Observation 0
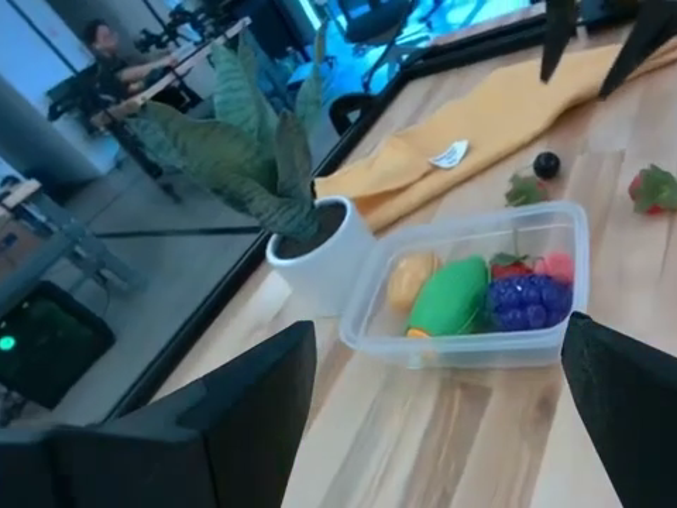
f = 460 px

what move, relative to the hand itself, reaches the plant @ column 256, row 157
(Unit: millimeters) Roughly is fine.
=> left 116, then up 10, then forward 255
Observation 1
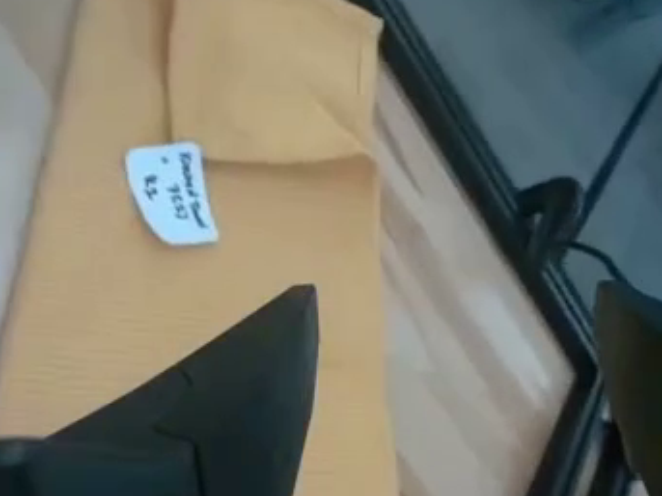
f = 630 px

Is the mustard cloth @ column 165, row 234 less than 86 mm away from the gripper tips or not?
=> no
